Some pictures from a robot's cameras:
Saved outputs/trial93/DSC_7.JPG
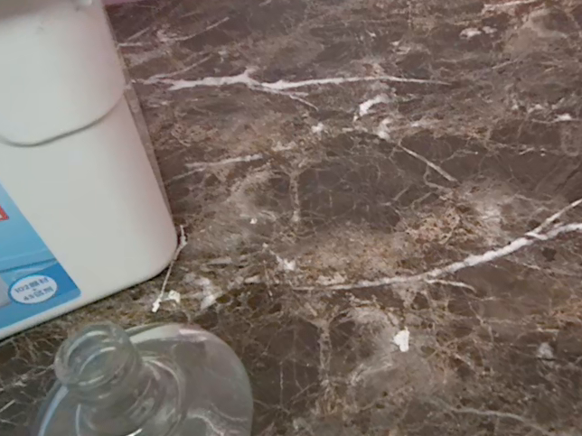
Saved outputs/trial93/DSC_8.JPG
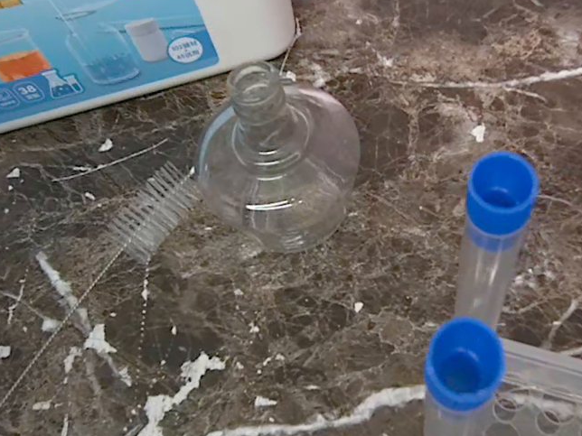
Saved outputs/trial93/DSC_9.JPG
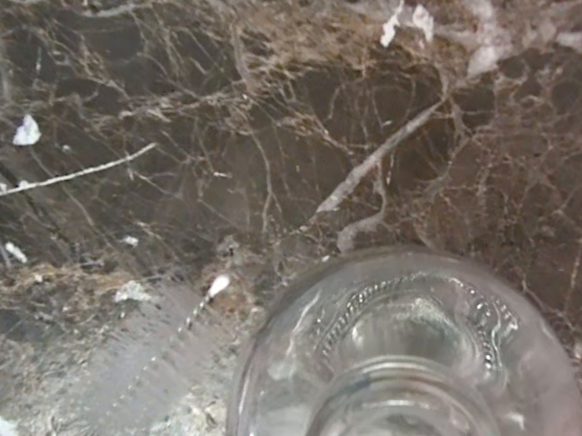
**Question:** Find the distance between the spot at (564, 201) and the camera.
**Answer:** 16 centimeters

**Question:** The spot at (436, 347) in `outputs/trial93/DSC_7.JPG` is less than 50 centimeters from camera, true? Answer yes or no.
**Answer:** yes

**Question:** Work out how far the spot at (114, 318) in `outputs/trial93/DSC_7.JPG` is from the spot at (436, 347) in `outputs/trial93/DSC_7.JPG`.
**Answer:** 16 centimeters

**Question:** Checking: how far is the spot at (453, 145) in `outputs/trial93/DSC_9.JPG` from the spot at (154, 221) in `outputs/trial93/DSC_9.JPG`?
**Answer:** 9 centimeters

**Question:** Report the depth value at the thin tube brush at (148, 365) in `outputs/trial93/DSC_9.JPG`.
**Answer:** 19 centimeters

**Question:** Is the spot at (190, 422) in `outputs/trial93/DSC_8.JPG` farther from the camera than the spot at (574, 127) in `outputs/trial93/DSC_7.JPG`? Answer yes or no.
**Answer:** no

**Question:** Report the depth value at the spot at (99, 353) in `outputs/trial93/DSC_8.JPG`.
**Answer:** 32 centimeters

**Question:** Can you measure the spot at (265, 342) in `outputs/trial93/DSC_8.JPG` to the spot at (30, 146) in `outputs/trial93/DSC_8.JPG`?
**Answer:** 19 centimeters

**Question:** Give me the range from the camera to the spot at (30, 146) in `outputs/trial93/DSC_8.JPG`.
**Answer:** 40 centimeters

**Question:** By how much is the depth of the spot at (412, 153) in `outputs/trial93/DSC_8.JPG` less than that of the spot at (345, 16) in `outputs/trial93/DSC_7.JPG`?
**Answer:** 15 centimeters

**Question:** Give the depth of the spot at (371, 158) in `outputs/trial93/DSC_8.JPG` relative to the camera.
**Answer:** 34 centimeters

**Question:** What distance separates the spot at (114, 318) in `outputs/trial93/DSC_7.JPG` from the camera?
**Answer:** 33 centimeters

